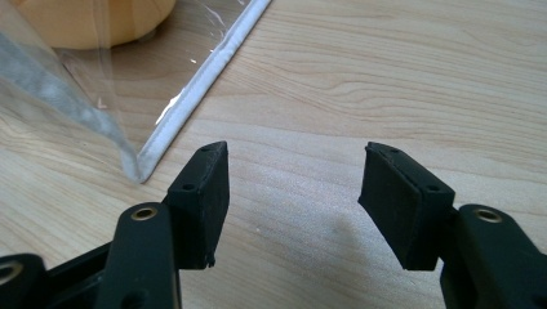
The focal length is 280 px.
In this picture, how far from the camera is the surface at (241, 143), in centimetres?
=> 14.5 centimetres
How far into the scene is the orange toy at (97, 22), counting from the camera, in centimetres?
=> 14.7 centimetres
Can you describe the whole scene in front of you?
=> A pale surface with a wood-grain pattern fills most of the view, and my black gripper fingers reach in from the lower left and lower right with nothing between them. At the upper left is a clear, see-through sheet or bag with a light grey-blue trim. A smooth, rounded orange-yellow object is partly visible in the corner near it.
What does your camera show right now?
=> My two black gripper fingers are open above a light wood-grain surface, with a clear plastic item with pale edging and a rounded orange object at the upper left.
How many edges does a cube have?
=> Twelve
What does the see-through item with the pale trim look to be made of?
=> Clear flexible plastic
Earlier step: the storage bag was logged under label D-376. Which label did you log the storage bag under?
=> D-376
